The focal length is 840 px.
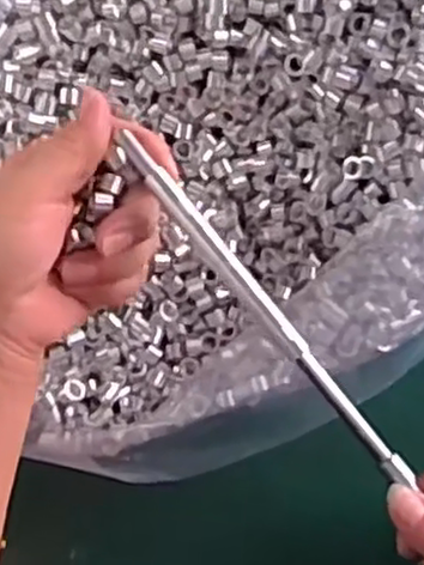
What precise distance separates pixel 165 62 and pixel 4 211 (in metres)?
0.144

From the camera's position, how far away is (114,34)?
46.7cm

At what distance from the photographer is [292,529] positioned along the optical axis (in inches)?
17.12

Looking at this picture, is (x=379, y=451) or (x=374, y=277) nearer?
(x=379, y=451)

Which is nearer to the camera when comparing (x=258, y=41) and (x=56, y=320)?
(x=56, y=320)

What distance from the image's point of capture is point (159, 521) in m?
0.453

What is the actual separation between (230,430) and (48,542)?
0.387 ft

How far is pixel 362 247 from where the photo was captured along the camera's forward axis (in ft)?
1.460

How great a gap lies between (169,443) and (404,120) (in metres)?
0.209

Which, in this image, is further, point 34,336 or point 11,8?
point 11,8

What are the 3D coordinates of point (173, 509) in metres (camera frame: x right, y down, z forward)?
(-0.021, 0.122, 0.452)

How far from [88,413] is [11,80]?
183mm

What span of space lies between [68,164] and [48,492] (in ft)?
0.613

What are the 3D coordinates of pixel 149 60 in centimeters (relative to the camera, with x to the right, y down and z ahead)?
(-3.4, -12.0, 46.8)

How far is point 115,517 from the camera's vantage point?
0.458 metres

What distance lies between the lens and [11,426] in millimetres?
405

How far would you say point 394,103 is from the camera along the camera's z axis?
439mm

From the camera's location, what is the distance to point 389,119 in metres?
0.441

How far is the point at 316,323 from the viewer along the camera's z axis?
0.442m

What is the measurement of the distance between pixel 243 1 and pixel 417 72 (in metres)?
0.103

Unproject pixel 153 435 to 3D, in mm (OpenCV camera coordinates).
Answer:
(-31, 81, 449)
